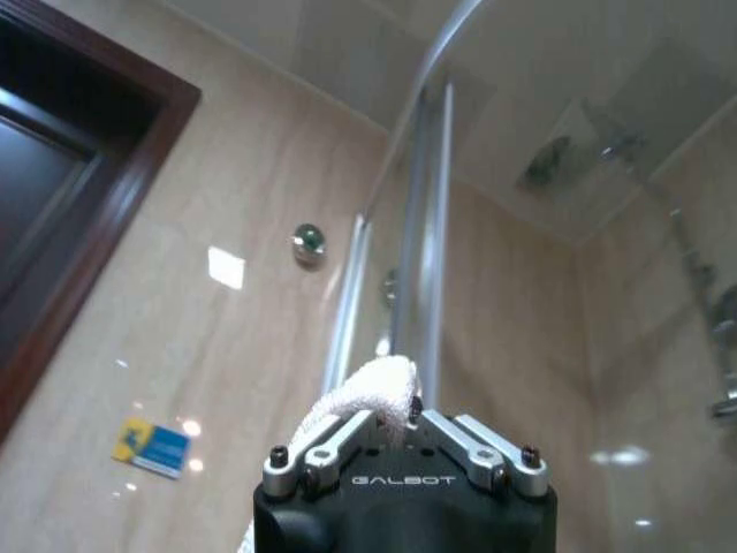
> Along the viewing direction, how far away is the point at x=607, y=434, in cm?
110.1 cm from the camera.
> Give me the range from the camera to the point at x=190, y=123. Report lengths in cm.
Looks like 102.2 cm.
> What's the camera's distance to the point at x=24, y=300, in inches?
Estimated at 31.4 in.
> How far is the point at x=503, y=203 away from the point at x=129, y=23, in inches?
I'd say 49.9 in.
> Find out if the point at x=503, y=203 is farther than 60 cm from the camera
yep
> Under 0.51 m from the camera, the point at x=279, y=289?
nope
